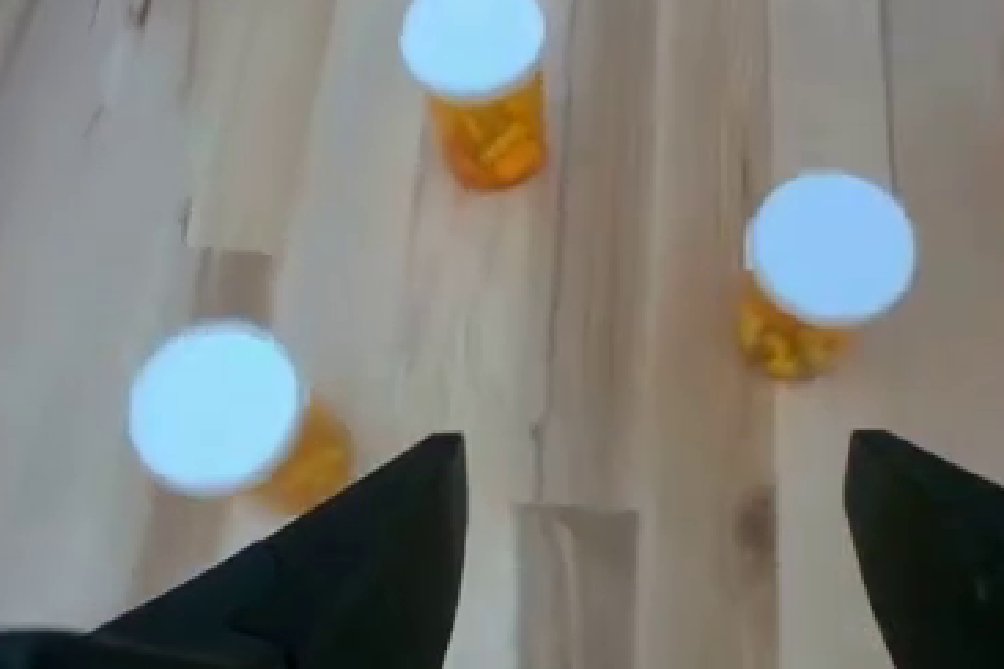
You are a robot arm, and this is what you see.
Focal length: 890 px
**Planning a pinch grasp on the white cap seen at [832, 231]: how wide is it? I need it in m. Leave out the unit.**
0.045

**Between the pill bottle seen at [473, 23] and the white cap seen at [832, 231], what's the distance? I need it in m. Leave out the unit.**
0.126

